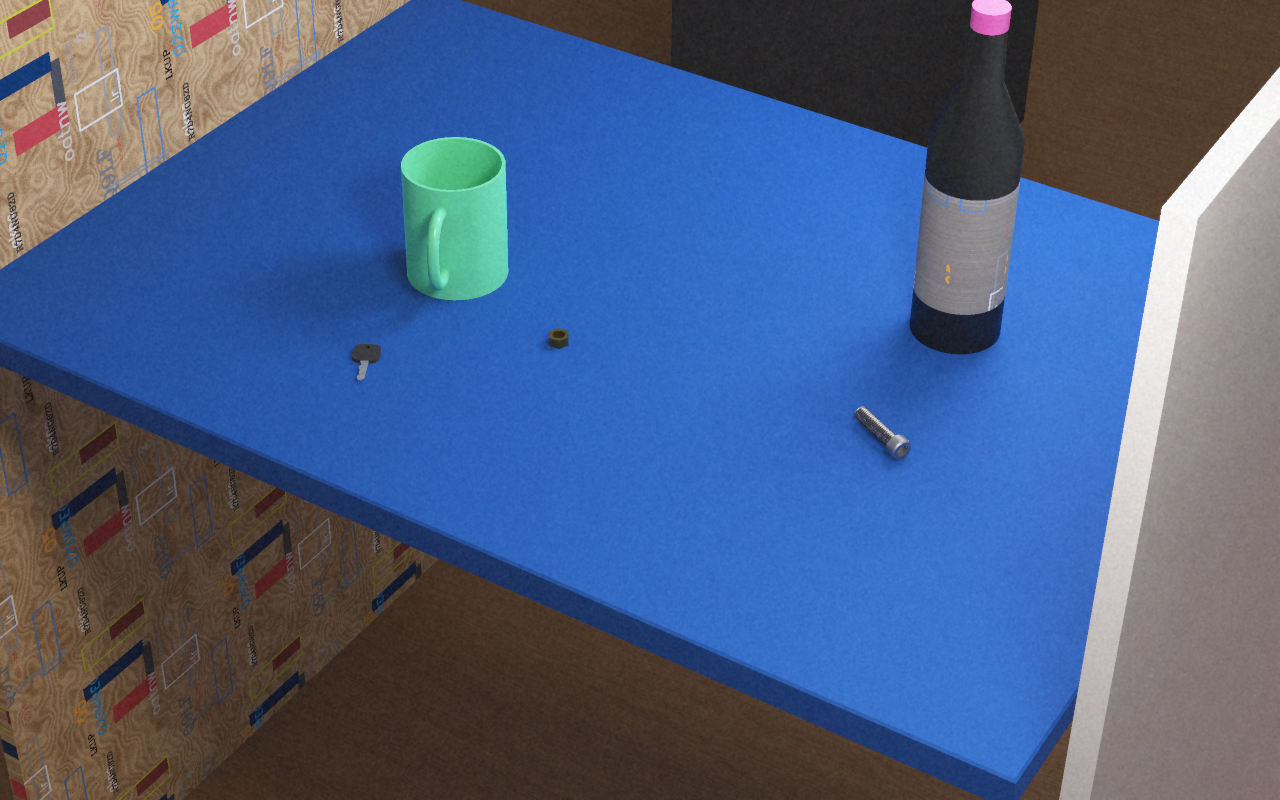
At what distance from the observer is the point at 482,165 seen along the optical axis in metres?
2.001

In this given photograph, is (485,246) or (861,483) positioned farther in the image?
(485,246)

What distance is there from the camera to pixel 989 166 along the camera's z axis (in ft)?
5.998

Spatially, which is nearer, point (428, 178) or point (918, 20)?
point (428, 178)

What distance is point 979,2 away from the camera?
5.872ft

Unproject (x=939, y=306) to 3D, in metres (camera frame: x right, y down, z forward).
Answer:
(0.245, -0.076, 1.915)

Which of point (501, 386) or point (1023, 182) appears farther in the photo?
point (1023, 182)

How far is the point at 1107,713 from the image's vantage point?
4.816ft

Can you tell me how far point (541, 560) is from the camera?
5.660 feet

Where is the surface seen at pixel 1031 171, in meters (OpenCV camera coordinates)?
(0.605, -0.353, 3.622)

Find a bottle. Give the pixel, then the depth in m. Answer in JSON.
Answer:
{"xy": [969, 198], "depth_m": 1.846}

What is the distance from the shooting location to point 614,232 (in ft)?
6.816

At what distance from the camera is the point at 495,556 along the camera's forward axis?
173.0 cm

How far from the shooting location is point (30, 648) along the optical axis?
2.235 metres

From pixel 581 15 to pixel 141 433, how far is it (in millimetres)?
1908

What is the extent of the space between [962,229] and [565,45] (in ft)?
2.057

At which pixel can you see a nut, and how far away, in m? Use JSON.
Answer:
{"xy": [558, 338], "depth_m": 1.934}

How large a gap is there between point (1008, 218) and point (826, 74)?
1325 mm

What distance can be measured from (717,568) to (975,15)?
465 millimetres
